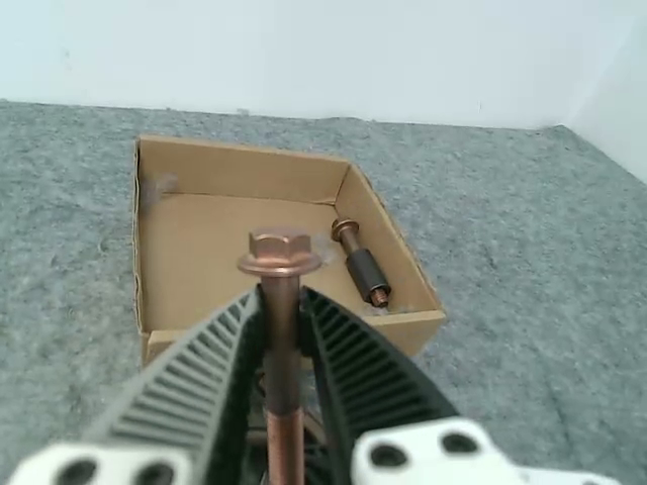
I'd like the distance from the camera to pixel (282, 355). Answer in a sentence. Pixel (282, 355) sits about 4.7 in away.
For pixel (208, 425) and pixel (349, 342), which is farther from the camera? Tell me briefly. Pixel (349, 342), I'd say.
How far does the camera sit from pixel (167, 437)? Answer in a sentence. It's roughly 3.1 in from the lens.
